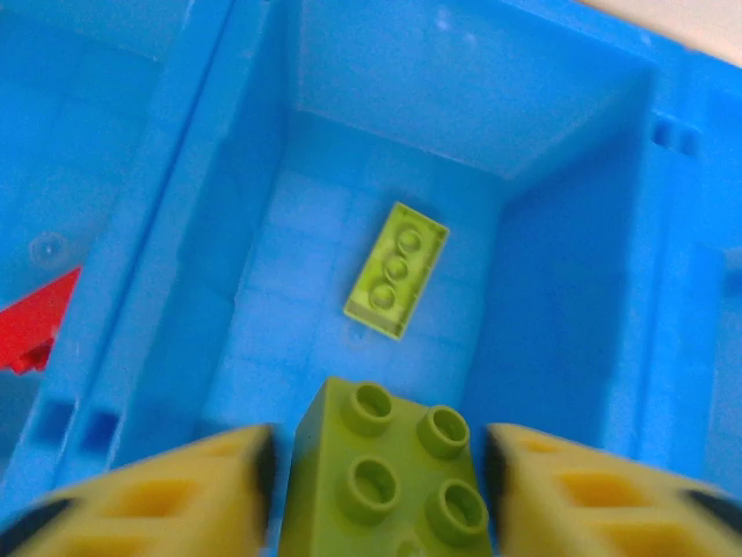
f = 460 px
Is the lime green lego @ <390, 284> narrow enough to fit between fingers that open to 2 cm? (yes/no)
No.
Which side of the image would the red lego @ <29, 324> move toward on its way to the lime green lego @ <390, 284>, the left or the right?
right
